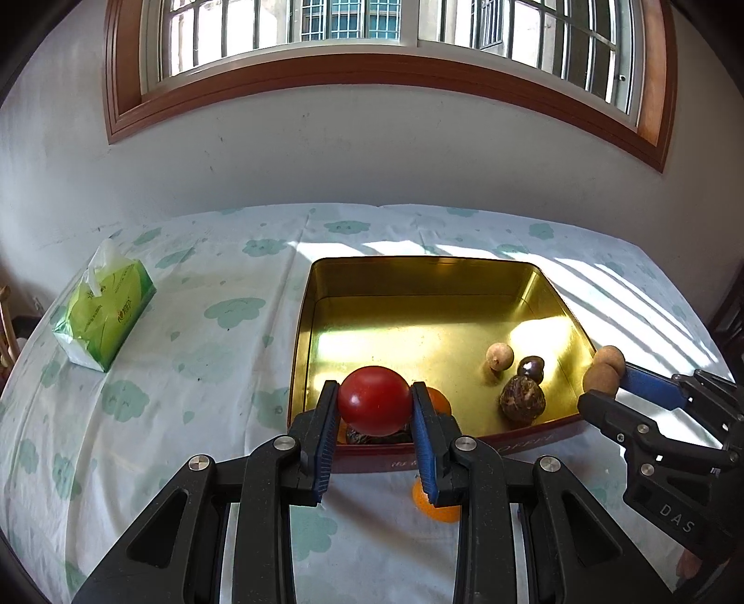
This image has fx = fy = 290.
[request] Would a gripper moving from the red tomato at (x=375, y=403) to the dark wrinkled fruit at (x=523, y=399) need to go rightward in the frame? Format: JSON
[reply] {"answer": "yes"}
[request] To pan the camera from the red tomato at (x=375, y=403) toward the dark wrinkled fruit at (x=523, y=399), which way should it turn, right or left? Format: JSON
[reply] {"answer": "right"}
